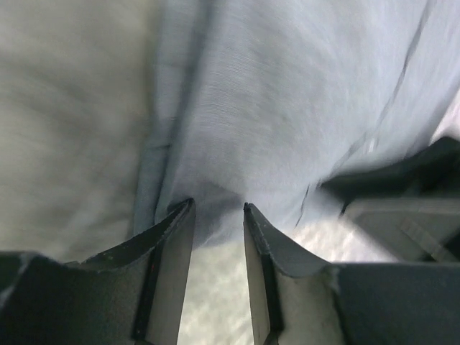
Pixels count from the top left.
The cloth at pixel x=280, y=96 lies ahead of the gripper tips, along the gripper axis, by 1.9 in.
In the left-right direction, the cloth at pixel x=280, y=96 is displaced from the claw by 1.3 in to the right.
